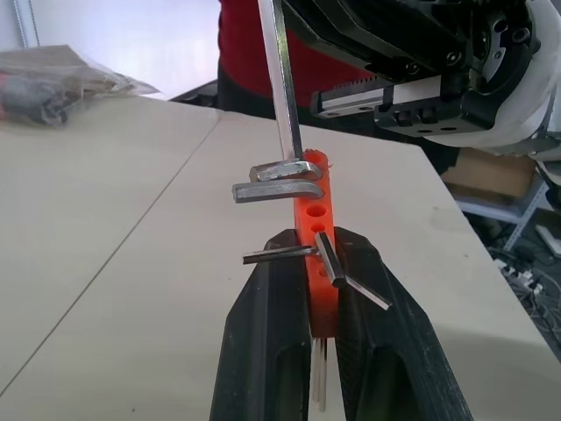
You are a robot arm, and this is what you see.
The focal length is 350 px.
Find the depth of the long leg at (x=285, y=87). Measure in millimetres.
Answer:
82 millimetres
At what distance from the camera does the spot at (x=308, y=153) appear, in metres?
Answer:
0.080 metres
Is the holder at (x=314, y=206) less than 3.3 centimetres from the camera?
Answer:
no
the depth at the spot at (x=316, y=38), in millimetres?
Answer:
105 millimetres
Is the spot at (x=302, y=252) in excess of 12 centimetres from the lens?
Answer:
no
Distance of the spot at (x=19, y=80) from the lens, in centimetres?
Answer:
46.5 centimetres
